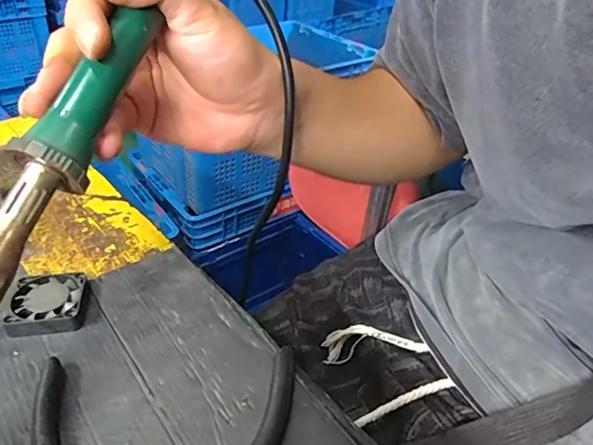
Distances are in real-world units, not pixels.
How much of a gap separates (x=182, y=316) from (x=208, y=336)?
0.85 inches

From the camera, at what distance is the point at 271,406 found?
22.0 cm

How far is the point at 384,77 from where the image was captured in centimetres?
39.3

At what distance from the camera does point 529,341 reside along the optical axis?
32.4 cm

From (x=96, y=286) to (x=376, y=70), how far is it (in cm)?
27.7

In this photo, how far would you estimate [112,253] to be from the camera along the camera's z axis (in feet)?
1.04

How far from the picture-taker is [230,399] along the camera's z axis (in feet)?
0.76

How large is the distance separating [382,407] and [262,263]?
2.817 feet

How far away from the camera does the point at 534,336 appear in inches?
12.77

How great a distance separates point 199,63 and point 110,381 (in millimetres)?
166

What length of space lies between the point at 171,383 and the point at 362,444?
99 millimetres

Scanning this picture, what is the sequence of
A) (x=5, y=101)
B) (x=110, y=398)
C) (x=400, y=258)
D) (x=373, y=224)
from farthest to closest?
(x=5, y=101) > (x=373, y=224) > (x=400, y=258) > (x=110, y=398)

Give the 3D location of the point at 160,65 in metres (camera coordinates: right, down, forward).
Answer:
(-0.075, -0.086, 0.248)

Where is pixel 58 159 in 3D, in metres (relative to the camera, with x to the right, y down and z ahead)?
(-0.091, -0.024, 0.170)

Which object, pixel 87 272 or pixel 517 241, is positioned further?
pixel 517 241

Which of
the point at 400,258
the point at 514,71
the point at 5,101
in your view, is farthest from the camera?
the point at 5,101

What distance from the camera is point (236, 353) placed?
0.26 m

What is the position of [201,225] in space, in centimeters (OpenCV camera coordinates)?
(-22.8, 0.8, 109.5)

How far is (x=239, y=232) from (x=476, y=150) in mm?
880

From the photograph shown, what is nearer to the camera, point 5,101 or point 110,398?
point 110,398

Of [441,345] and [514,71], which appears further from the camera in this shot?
[441,345]

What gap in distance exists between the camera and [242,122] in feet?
0.85

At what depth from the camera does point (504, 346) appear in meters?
0.33
